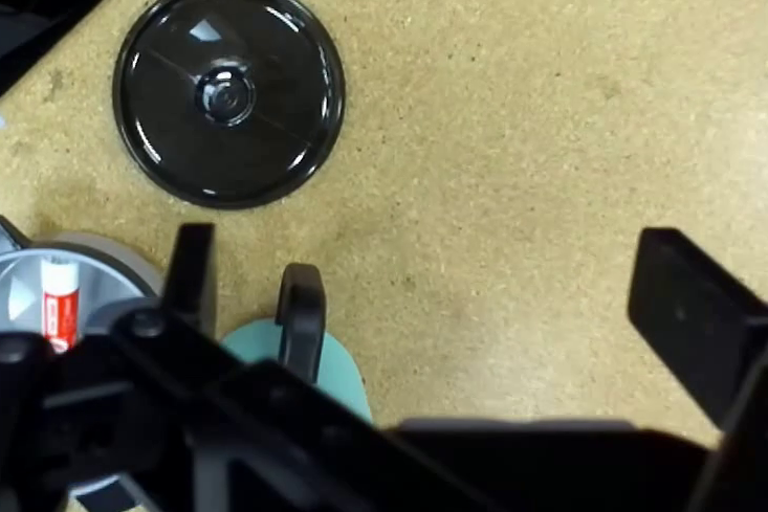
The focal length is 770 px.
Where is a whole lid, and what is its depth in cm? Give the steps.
Location: (277, 135)
Edge pixels: (113, 94), (344, 94)
Size in the image = 344 - 113 = 231 px
True size ≈ 12.2 cm
Depth = focal length · true size / size in the image = 770 · 12.2 / 231 = 40.7 cm
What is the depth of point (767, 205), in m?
0.42
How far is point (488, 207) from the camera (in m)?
0.42
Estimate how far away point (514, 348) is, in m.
0.43
